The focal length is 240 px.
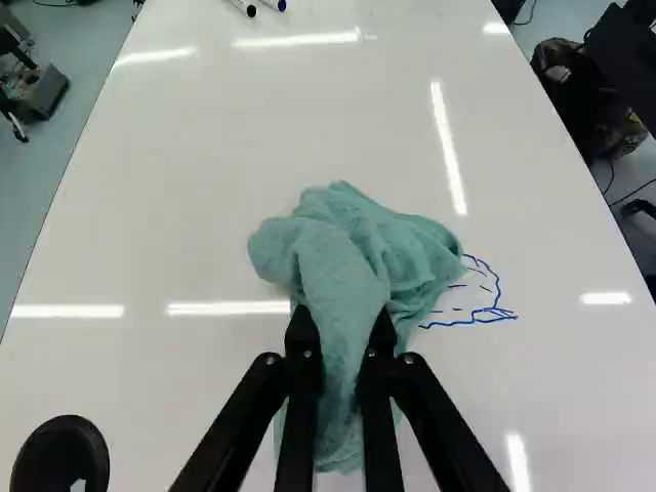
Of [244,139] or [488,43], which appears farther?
[488,43]

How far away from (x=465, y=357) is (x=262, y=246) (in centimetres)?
17.8

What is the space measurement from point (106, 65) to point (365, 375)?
8.576 feet

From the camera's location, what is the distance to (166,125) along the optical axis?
0.992 feet

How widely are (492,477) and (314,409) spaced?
0.214ft

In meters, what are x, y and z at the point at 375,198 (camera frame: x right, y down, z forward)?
(0.039, -0.059, 0.252)

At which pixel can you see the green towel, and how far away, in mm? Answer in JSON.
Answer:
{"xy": [354, 251], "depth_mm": 157}

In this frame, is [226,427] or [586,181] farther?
[586,181]

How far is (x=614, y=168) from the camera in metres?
1.177

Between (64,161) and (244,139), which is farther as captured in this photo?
(64,161)

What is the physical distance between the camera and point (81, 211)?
259mm

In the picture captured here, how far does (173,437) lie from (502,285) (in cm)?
29.0

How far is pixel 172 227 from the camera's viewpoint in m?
0.247

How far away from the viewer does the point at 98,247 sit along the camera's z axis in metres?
0.241

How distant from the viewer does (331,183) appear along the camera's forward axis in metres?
0.255

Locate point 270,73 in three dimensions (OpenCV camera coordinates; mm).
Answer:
(-92, -248, 332)

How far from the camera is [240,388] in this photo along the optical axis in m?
0.109

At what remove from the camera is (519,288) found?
21.3 centimetres
